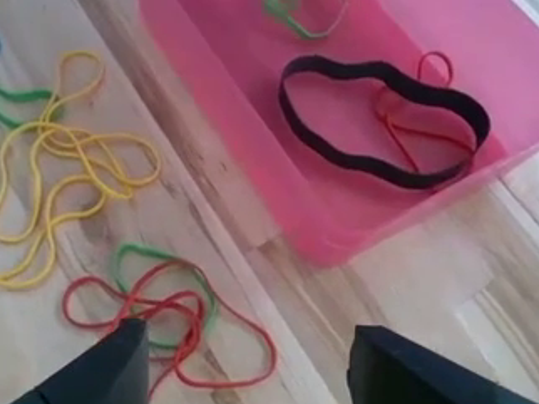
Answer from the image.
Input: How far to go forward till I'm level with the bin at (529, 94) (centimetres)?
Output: 26.0 centimetres
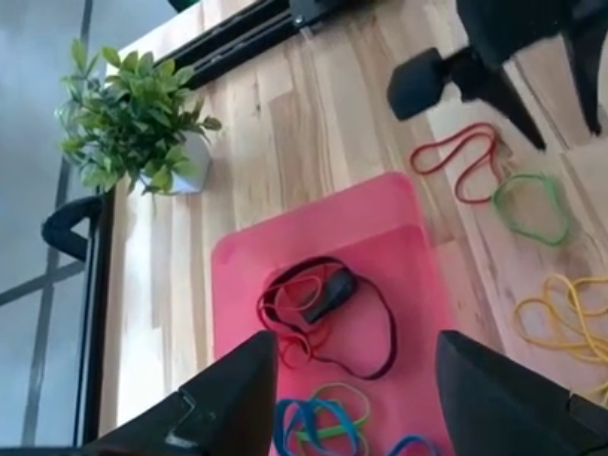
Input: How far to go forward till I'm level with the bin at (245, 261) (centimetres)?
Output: 33.4 centimetres
